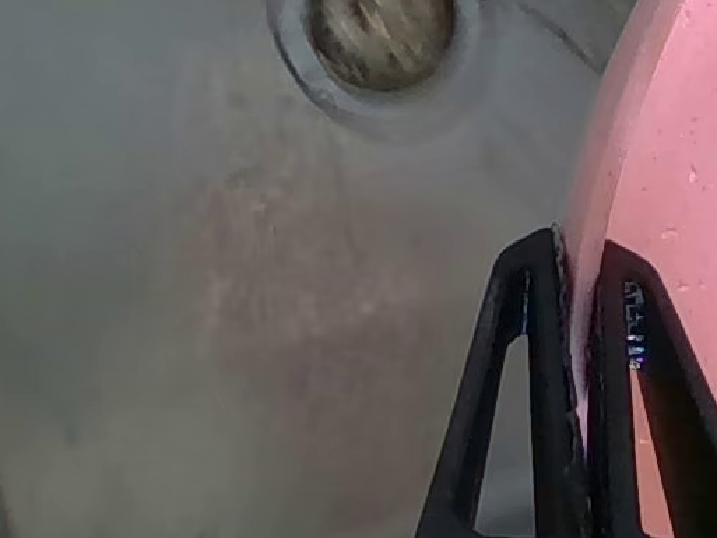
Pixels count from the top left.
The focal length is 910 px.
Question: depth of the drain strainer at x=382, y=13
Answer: 493 millimetres from the camera.

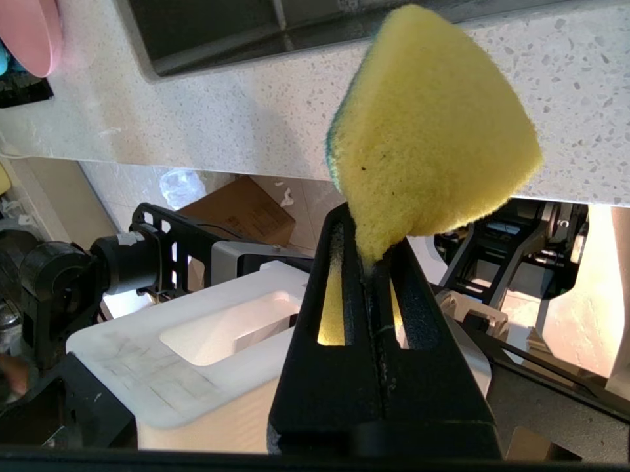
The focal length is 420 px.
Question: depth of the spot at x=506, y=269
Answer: 870 millimetres from the camera.

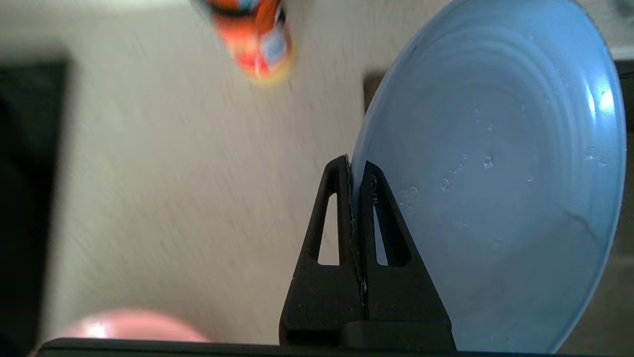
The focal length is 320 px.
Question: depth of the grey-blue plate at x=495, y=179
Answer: 192 millimetres from the camera.

